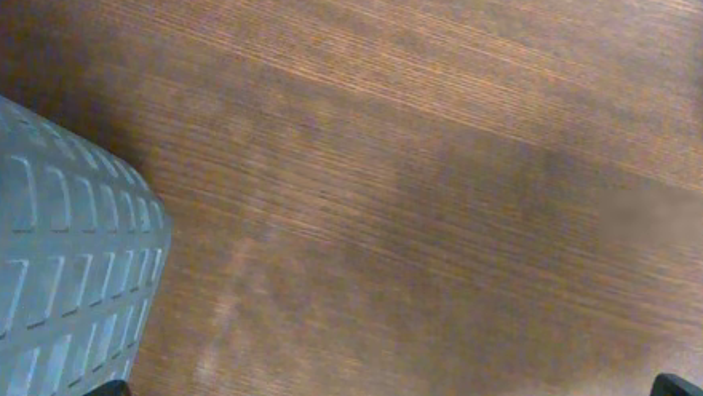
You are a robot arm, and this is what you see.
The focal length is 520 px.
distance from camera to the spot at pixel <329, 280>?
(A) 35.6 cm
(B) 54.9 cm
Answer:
(A) 35.6 cm
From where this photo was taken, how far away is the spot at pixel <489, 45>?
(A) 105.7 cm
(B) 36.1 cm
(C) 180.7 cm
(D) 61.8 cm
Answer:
(B) 36.1 cm
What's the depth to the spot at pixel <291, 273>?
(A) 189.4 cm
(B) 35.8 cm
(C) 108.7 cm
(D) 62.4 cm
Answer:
(B) 35.8 cm
